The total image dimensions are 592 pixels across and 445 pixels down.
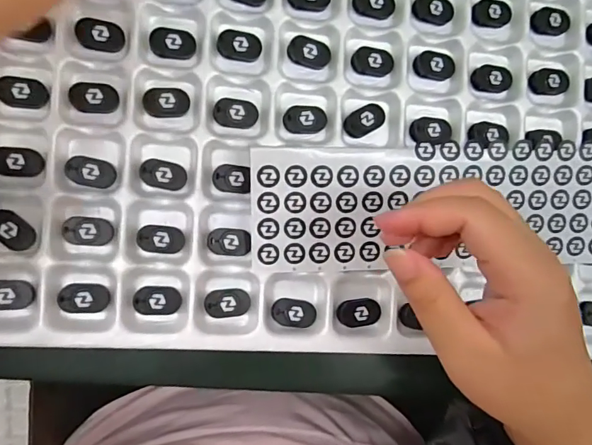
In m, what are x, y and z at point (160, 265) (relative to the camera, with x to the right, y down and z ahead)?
(-0.085, 0.027, 0.292)

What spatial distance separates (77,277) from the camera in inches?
11.51

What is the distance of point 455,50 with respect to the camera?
1.079 ft

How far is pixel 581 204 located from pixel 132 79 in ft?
1.017

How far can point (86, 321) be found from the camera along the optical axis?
289 mm

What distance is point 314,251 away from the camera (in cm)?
30.0

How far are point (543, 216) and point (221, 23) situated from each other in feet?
0.832

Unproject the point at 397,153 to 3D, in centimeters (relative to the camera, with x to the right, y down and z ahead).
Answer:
(6.3, -4.3, 29.2)

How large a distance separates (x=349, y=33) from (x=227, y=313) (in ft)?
0.670

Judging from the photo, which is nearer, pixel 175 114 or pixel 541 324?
pixel 541 324

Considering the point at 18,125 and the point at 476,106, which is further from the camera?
the point at 476,106

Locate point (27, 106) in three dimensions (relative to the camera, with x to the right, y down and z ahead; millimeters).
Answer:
(-168, -72, 295)

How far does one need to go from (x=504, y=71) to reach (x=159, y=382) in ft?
1.091

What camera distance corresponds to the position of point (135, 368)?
1.057 ft

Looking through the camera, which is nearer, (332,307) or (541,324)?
(541,324)

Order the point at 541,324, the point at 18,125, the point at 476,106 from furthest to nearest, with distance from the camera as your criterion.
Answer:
the point at 476,106, the point at 18,125, the point at 541,324

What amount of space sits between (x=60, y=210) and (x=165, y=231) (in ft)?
0.212

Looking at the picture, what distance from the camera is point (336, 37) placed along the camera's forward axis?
12.44 inches

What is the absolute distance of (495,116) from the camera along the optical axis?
339mm

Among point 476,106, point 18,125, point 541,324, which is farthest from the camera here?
point 476,106

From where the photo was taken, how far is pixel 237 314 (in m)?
0.300

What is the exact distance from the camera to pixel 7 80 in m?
0.289
